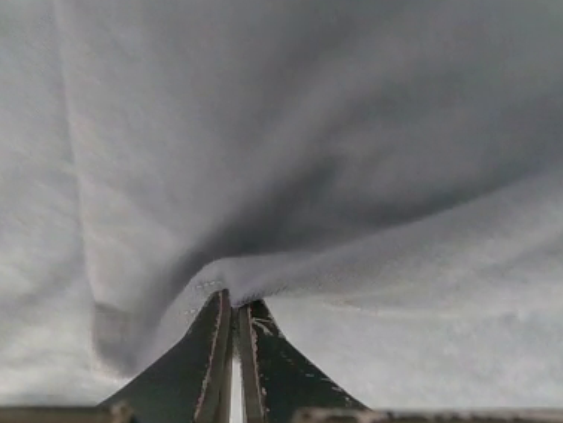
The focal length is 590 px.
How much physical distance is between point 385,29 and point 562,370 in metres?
0.112

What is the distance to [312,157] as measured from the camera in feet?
0.472

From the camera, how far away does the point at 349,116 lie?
0.137m

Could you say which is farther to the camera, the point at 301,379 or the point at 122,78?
the point at 122,78

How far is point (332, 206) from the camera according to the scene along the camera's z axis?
15.0 centimetres

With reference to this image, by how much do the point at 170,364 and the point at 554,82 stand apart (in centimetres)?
9.8

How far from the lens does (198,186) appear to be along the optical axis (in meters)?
0.153

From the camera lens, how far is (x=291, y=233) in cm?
15.6

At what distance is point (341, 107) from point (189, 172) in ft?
0.138

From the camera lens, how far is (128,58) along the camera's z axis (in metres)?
0.136

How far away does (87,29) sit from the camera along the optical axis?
0.438ft

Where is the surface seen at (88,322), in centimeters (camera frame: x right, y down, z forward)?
(-6.3, 3.6, 18.6)

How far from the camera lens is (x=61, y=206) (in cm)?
16.3

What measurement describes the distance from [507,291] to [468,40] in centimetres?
6.7

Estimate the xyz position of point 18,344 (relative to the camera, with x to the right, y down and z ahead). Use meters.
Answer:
(-0.091, 0.046, 0.194)

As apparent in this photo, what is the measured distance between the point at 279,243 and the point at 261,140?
3.0 cm

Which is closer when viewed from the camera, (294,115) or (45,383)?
(294,115)

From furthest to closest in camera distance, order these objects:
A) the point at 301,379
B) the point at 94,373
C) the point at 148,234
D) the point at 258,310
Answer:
the point at 94,373 → the point at 148,234 → the point at 258,310 → the point at 301,379

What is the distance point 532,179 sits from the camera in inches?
5.47

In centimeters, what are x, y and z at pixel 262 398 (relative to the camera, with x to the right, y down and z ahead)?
(-0.3, 2.6, 8.2)

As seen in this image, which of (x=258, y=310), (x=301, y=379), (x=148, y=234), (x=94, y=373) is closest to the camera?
(x=301, y=379)

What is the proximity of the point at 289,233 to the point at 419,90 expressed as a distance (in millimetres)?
49

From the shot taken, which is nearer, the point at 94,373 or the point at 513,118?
the point at 513,118
